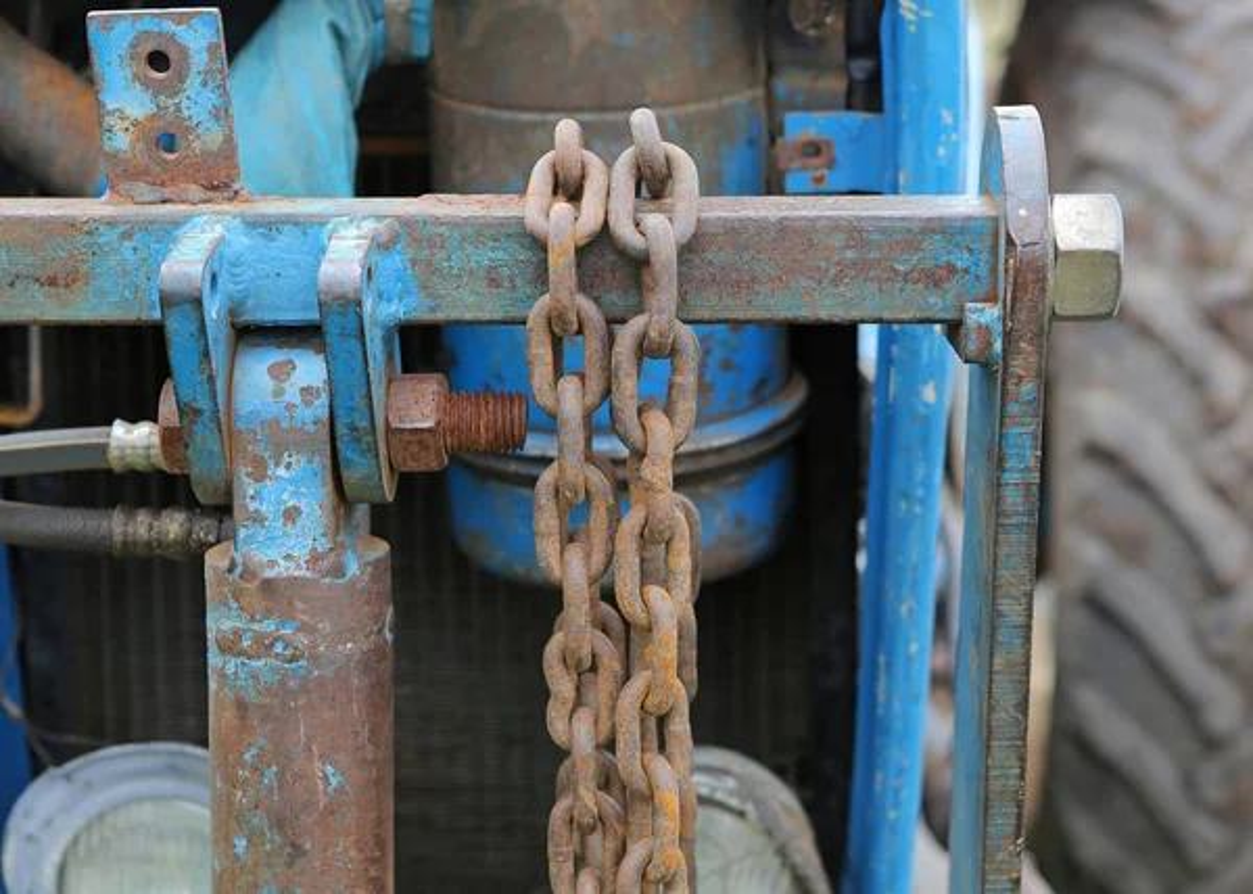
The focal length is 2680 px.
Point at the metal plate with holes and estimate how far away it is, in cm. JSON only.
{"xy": [163, 105], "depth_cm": 83.6}
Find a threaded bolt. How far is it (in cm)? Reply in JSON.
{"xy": [485, 422], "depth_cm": 83.6}
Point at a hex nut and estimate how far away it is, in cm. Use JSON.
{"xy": [1086, 255], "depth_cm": 82.2}
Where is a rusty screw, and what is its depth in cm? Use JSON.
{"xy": [447, 422], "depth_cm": 83.6}
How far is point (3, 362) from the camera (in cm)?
117.6
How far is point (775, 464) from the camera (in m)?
1.12
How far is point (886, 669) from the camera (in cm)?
110.4
